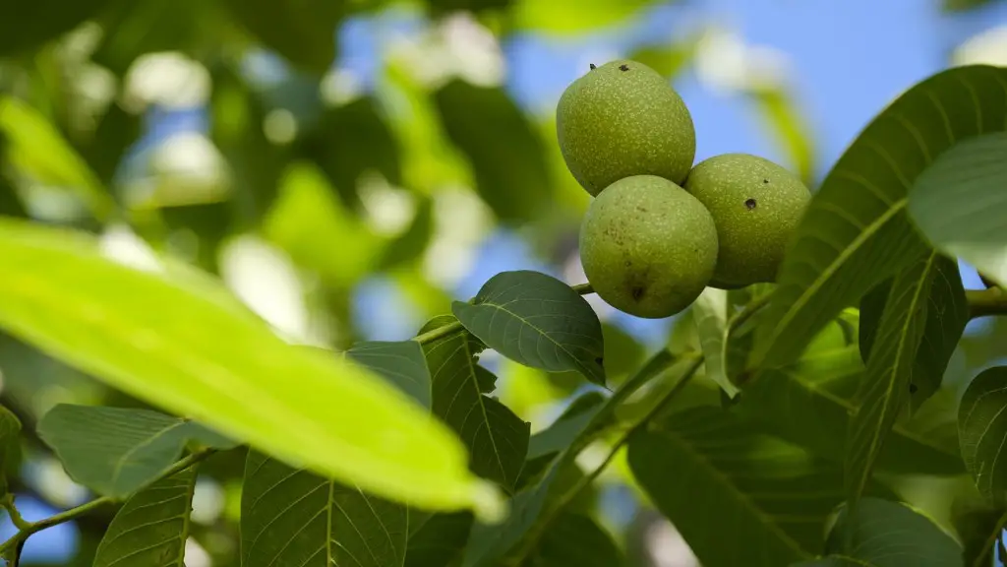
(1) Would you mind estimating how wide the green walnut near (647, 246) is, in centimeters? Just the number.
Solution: 4.3
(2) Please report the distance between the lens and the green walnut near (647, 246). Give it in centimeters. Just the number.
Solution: 53.5
